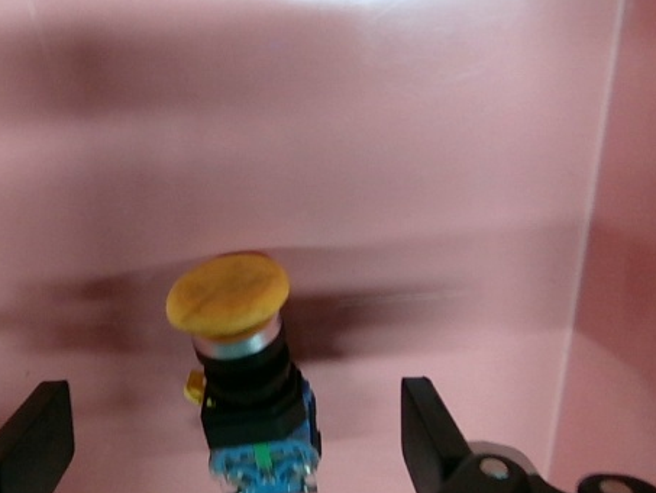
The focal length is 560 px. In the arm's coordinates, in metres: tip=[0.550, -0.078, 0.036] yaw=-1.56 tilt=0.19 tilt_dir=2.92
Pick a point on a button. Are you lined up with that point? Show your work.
Button: pixel (238, 380)
Where the gripper would land: (241, 362)
Offset right in the picture ≈ -0.002 m
Offset up in the picture ≈ -0.007 m
Picture right, in the arm's axes = (cos(yaw), sin(yaw)) = (cos(-1.56), sin(-1.56)) = (0.011, -1.000)
Picture up, in the arm's axes = (-sin(yaw), cos(yaw)) = (1.000, 0.011)
Move = offset right × picture right + offset up × picture up = -0.002 × (0.011, -1.000) + (-0.007) × (1.000, 0.011) = (-0.007, 0.002) m
Target = tip + move = (0.550, -0.078) + (-0.007, 0.002) = (0.543, -0.076) m
Distance to move = √((-0.007)² + 0.002²) = 0.007 m
Lined up (within 0.02 m)? 0.007 < 0.02, so yes
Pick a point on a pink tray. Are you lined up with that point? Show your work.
Pink tray: pixel (242, 97)
Where the gripper would land: (241, 362)
Offset right in the picture ≈ 0.000 m
Offset up in the picture ≈ 0.079 m
Picture right, in the arm's axes = (cos(yaw), sin(yaw)) = (cos(-1.56), sin(-1.56)) = (0.011, -1.000)
Picture up, in the arm's axes = (-sin(yaw), cos(yaw)) = (1.000, 0.011)
Move = offset right × picture right + offset up × picture up = 0.000 × (0.011, -1.000) + 0.079 × (1.000, 0.011) = (0.079, 0.001) m
Target = tip + move = (0.550, -0.078) + (0.079, 0.001) = (0.629, -0.077) m
Distance to move = √(0.079² + 0.001²) = 0.079 m
Lined up (within 0.02 m)? 0.079 ≥ 0.02, so no
